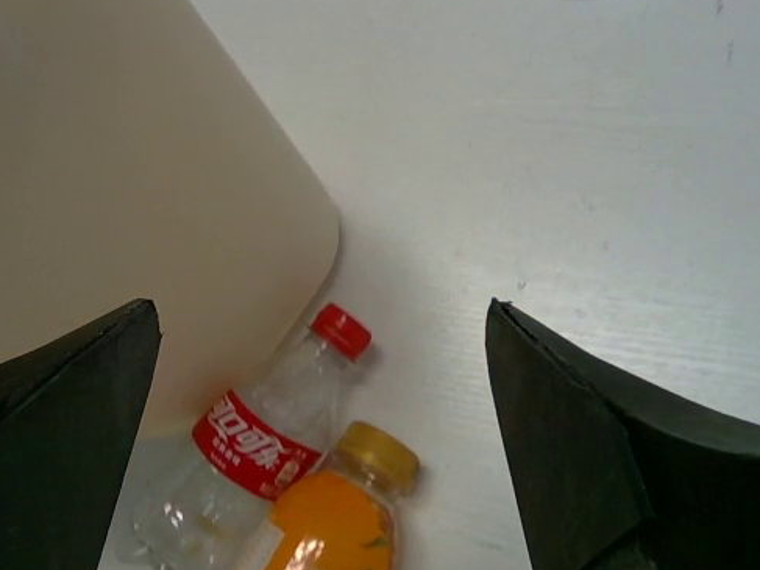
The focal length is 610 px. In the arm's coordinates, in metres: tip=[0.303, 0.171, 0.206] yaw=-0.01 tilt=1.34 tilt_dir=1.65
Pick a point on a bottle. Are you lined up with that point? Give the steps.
Bottle: at (320, 555)
Where the gripper would land, going straight down: (461, 427)
Error right in the image ≈ -0.053 m
Error up in the image ≈ -0.058 m
Image right, in the arm's axes = (cos(yaw), sin(yaw)) = (cos(-0.01), sin(-0.01)) = (1.000, -0.010)
Image up, in the arm's axes = (-sin(yaw), cos(yaw)) = (0.010, 1.000)
Move = error right × image right + error up × image up = -0.053 × (1.000, -0.010) + (-0.058) × (0.010, 1.000) = (-0.054, -0.057) m
Goal = tip + move = (0.303, 0.171) + (-0.054, -0.057) = (0.249, 0.114) m
Length of the move = √((-0.054)² + (-0.057)²) = 0.079 m
Lined up (within 0.02 m)? 0.079 ≥ 0.02, so no
